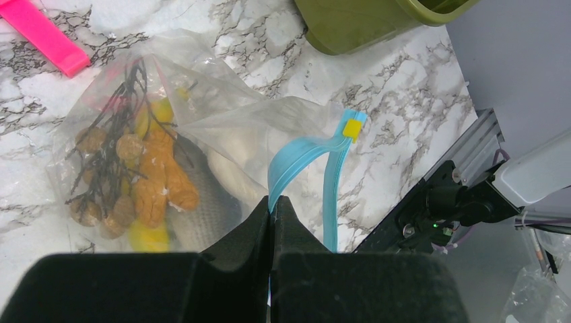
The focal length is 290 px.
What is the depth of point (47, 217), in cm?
25.8
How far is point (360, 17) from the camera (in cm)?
32.5
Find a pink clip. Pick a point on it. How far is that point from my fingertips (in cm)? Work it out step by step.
Where the fingertips would meet: at (273, 201), depth ≈ 14.9 cm
Pink clip: at (20, 13), depth ≈ 24.7 cm
Ahead = object depth - fingertip depth = 24.7 - 14.9 = 9.8 cm
Right of the fingertips ≈ -22.1 cm
Down from the fingertips ≈ -14.7 cm
Straight-line distance = √(ahead² + right² + down²) = √(9.8² + (-22.1)² + (-14.7)²) = 28.3 cm
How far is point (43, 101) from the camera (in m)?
0.259
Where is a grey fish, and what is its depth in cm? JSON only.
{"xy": [200, 225], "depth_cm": 27.1}
